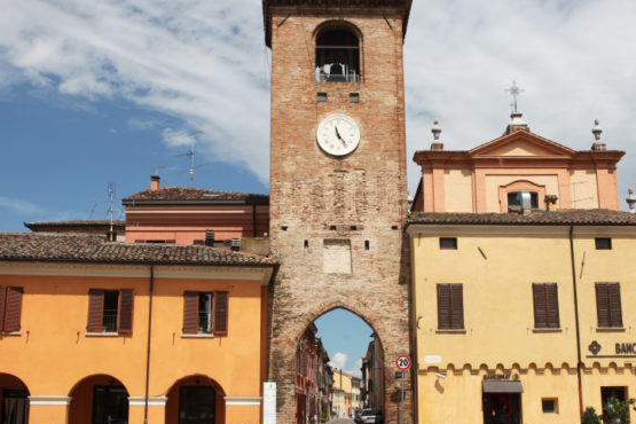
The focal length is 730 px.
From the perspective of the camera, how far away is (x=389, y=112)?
3004cm

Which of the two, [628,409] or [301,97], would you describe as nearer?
[628,409]

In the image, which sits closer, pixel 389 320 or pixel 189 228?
pixel 389 320

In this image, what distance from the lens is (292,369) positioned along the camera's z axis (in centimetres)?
2729

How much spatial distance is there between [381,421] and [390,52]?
61.4 feet

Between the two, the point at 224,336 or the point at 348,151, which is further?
the point at 348,151

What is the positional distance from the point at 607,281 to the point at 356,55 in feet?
46.2

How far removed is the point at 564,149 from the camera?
3494 cm

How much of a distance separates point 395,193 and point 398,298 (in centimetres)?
425

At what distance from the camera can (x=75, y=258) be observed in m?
24.4

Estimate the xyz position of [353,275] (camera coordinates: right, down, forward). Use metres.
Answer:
(1.38, 2.47, 28.20)

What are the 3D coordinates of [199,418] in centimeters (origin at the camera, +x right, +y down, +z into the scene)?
(-419, 734, 2575)

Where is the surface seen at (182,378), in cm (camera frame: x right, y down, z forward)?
(-460, 568, 2478)

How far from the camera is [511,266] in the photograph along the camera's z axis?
26.7 m

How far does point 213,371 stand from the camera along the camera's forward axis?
80.1 feet

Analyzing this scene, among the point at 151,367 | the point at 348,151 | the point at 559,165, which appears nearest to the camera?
the point at 151,367

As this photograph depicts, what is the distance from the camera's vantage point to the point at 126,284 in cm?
2480

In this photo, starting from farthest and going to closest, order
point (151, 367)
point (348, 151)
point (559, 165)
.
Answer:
point (559, 165) > point (348, 151) > point (151, 367)

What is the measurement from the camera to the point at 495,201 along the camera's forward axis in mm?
34492

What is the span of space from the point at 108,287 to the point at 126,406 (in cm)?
462

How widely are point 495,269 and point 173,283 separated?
11.6m

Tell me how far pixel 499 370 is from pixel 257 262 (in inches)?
371

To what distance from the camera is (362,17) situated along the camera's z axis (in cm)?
3099
